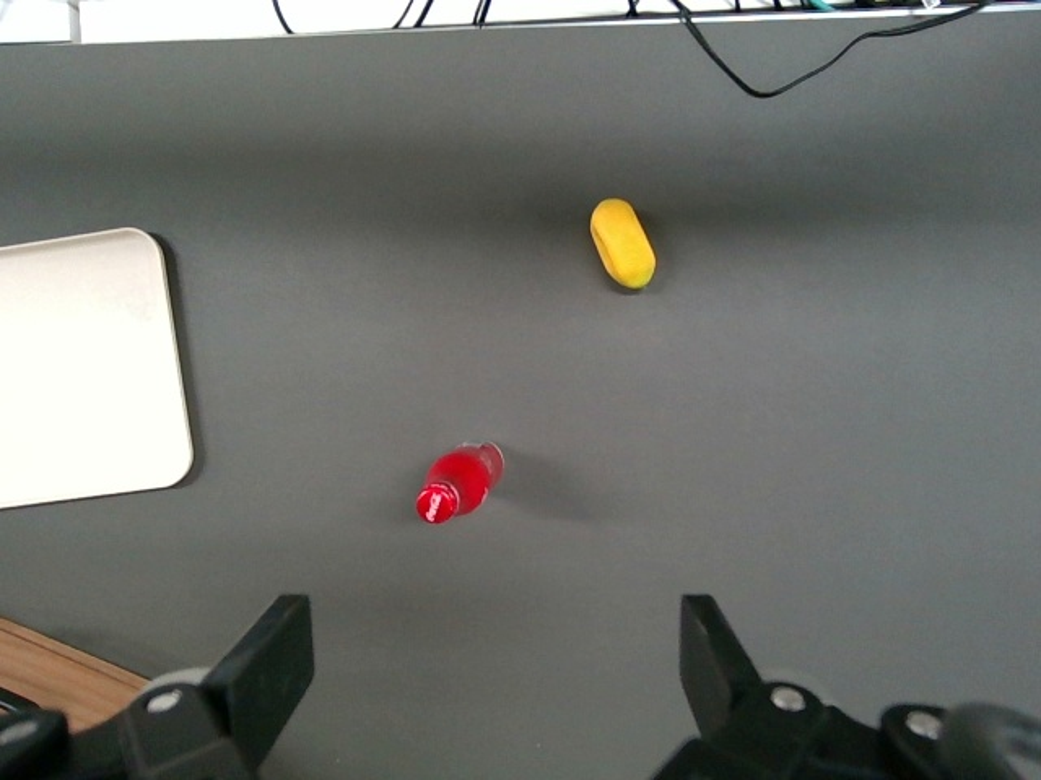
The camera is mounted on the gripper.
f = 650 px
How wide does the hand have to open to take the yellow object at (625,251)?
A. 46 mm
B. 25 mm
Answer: A.
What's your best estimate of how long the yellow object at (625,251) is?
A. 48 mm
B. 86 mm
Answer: B.
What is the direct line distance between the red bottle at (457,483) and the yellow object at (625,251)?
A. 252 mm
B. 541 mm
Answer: A.
